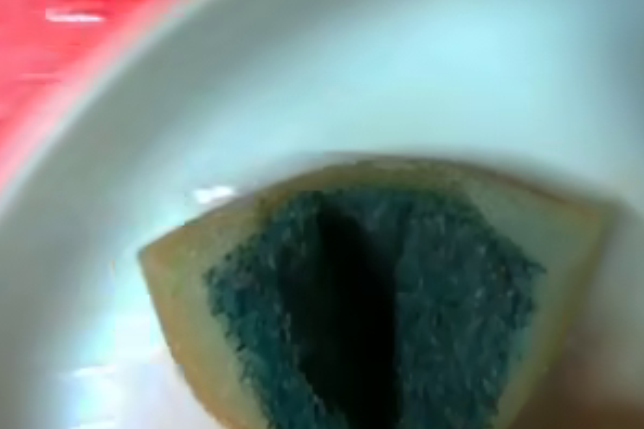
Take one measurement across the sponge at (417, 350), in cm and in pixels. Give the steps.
Actual span ≈ 5.0 cm
Endpoints: (211, 413), (578, 302)
Span in the image = √((578 − 211)² + (413 − 302)²) = 383 px
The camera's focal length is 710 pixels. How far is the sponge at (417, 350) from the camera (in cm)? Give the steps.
Distance from the camera = focal length × actual span / span in the image = 710 × 5.0 / 383 = 9.3 cm
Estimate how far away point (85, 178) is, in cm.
9.0
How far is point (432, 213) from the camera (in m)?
0.084
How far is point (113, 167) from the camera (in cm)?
9.0
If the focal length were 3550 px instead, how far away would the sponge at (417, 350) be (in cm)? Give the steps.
Distance from the camera = focal length × actual span / span in the image = 3550 × 5.0 / 383 = 46.3 cm
